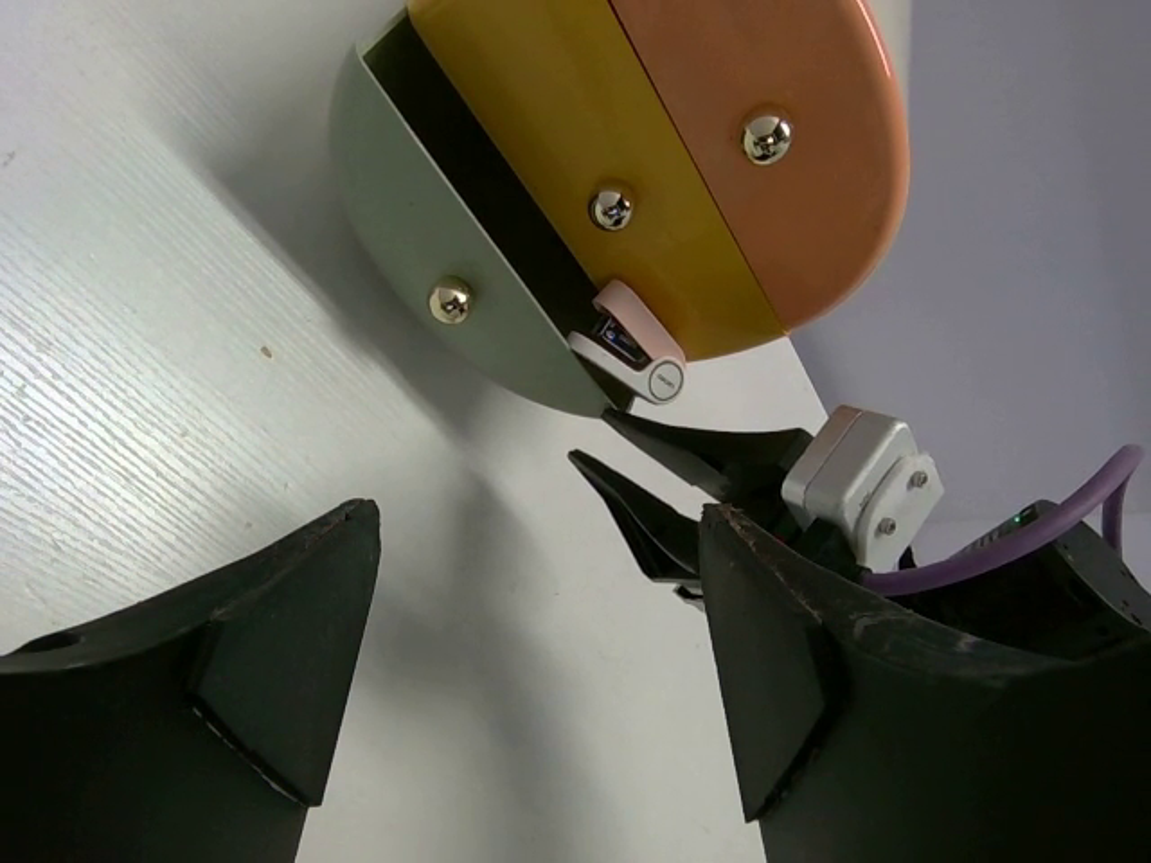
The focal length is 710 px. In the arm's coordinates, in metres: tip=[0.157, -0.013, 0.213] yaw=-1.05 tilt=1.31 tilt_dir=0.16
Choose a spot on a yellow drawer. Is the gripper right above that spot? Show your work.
Yellow drawer: at (545, 71)
Going straight down, the gripper lands at: (129, 557)
Gap right in the image ≈ 0.070 m
Gap up in the image ≈ 0.192 m
Image right, in the arm's axes = (cos(yaw), sin(yaw)) = (cos(-1.05), sin(-1.05)) = (0.498, -0.867)
Image up, in the arm's axes = (-sin(yaw), cos(yaw)) = (0.867, 0.498)
Move = gap right · image right + gap up · image up = 0.070 · (0.498, -0.867) + 0.192 · (0.867, 0.498) = (0.201, 0.035) m
Goal = tip + move = (0.157, -0.013) + (0.201, 0.035) = (0.358, 0.022) m
Distance to move = √(0.201² + 0.035²) = 0.204 m
Lined up (within 0.02 m)? 0.204 ≥ 0.02, so no
